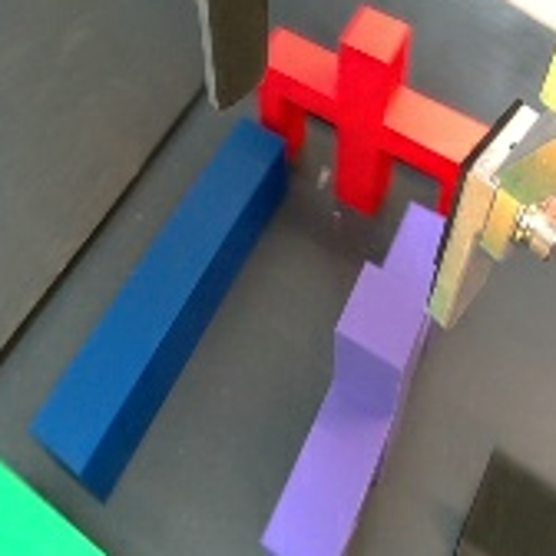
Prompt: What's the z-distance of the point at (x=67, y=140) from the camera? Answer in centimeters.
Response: 35.3 centimeters.

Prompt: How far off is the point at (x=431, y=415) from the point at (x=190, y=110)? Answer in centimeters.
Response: 25.5 centimeters.

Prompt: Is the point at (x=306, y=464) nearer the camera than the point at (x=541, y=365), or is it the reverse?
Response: The point at (x=306, y=464).

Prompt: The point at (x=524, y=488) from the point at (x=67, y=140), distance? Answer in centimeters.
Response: 31.6 centimeters.

